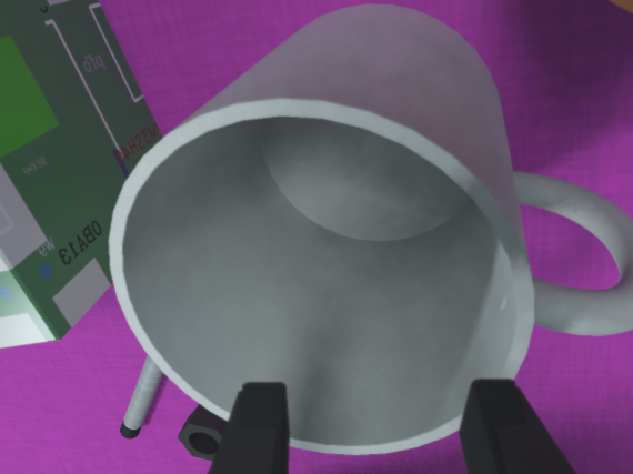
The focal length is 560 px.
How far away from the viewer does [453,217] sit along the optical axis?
205mm

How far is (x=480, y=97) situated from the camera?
139 mm

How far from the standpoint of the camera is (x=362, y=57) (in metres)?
0.12

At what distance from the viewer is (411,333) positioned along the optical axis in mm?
163

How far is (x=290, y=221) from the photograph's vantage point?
210 millimetres

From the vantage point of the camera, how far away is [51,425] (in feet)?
1.11

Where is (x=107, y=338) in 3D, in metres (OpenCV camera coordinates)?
(-0.107, 0.052, 0.288)

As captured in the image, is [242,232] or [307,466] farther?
[307,466]

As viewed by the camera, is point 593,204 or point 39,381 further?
point 39,381

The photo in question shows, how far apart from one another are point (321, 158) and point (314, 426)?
10.0 centimetres

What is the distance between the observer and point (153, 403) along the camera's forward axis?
1.004 feet

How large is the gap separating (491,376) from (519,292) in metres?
0.02

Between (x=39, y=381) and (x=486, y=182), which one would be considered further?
(x=39, y=381)

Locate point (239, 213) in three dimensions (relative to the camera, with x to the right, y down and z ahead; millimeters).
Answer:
(-25, -8, 185)

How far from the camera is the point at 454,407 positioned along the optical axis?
0.13 m

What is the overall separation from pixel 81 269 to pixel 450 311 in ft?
0.36

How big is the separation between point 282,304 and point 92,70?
10.1cm
